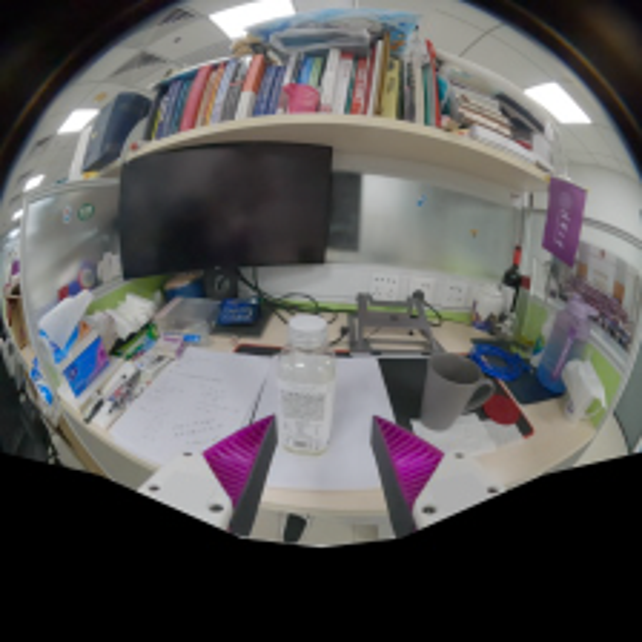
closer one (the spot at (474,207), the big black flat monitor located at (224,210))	the big black flat monitor located at (224,210)
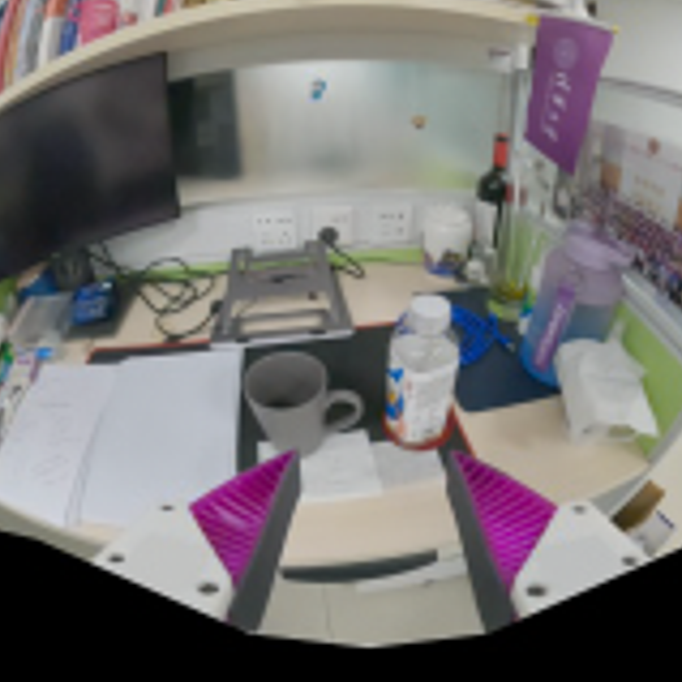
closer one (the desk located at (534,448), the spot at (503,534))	the spot at (503,534)
